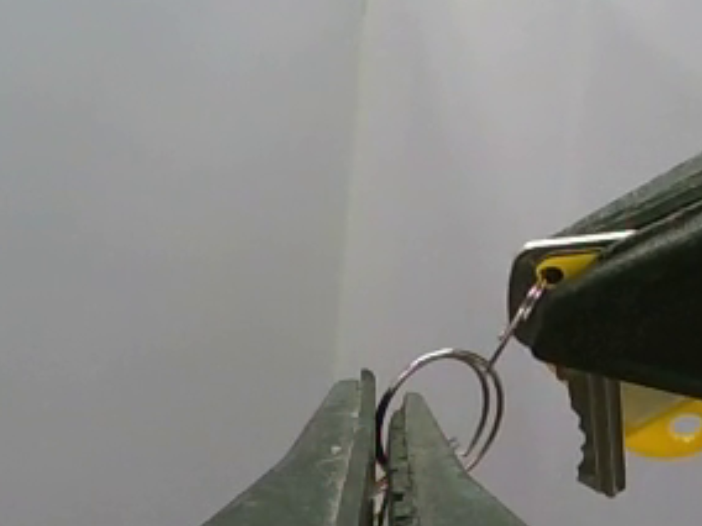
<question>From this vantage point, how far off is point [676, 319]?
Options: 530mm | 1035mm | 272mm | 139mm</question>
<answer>139mm</answer>
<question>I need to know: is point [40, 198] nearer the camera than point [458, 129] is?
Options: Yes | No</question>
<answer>Yes</answer>
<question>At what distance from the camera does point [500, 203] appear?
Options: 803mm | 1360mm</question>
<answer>803mm</answer>
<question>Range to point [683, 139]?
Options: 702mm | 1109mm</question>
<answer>702mm</answer>
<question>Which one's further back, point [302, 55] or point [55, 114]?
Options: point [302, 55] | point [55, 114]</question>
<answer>point [302, 55]</answer>
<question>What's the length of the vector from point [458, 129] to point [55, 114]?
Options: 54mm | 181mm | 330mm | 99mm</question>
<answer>330mm</answer>
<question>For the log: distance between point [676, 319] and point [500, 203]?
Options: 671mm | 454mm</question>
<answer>671mm</answer>
